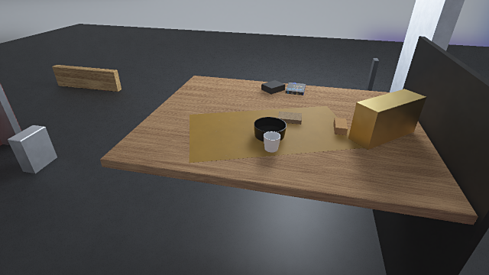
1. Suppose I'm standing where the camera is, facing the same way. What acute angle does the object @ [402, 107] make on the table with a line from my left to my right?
Approximately 30°.
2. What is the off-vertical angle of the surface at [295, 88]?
Approximately 88°.
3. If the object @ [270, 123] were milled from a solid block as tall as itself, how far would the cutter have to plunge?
Approximately 3.1 centimetres.
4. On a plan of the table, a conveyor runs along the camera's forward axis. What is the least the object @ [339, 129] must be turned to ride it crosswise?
Approximately 78°.
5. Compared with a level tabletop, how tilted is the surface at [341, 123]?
Approximately 0°.
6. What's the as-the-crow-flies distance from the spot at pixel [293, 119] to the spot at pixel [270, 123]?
Approximately 8.5 centimetres.
